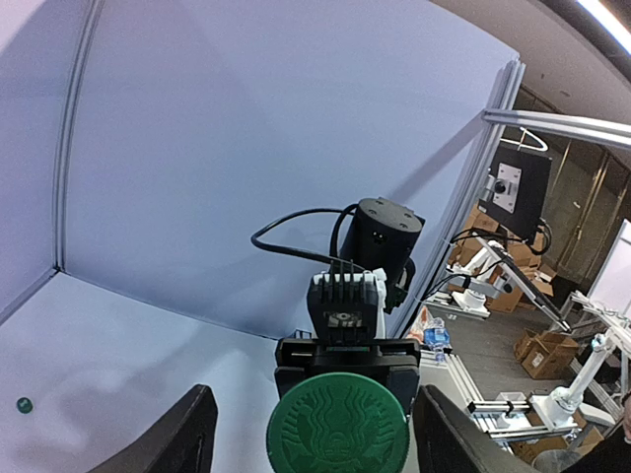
1. How far away does the spot at 122,46 sit from the point where this was shot?
Approx. 62.4 centimetres
2. Distance of the spot at 595,139 from the lens?
Approx. 39.8 centimetres
3. I need to know which of the spot at 497,320 and the spot at 394,123 is farther from the camera.
The spot at 497,320
4. Along the viewing direction, how far away is the spot at 214,331?
Approx. 80.3 centimetres
5. Which is the closer of the two, the spot at 275,52 or the spot at 83,444?
The spot at 83,444
